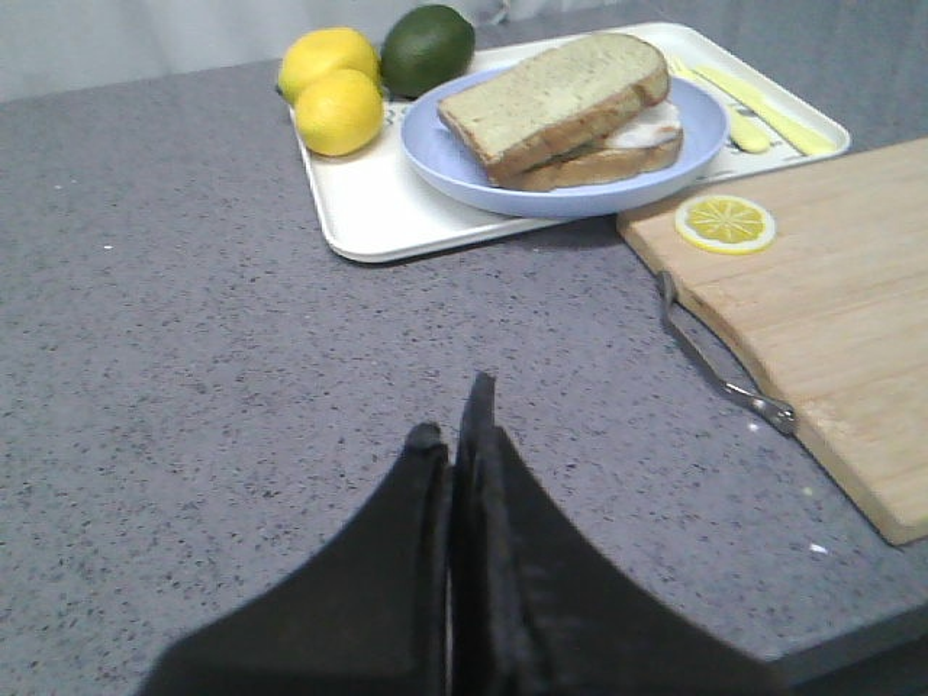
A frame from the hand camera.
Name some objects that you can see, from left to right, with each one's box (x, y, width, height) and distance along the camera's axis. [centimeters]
yellow lemon: [277, 26, 103, 78]; 55.8 cm
yellow lemon: [294, 68, 90, 89]; 51.5 cm
white tray: [297, 23, 554, 241]; 49.4 cm
green avocado: [380, 4, 96, 95]; 57.7 cm
light blue plate: [402, 70, 326, 149]; 51.0 cm
sandwich: [438, 32, 245, 158]; 44.2 cm
wooden cutting board: [619, 138, 309, 406]; 36.9 cm
dark metal utensil: [657, 271, 139, 164]; 33.3 cm
yellow fork: [666, 55, 104, 99]; 53.2 cm
lemon slice: [674, 194, 102, 61]; 43.1 cm
yellow knife: [693, 65, 144, 90]; 52.3 cm

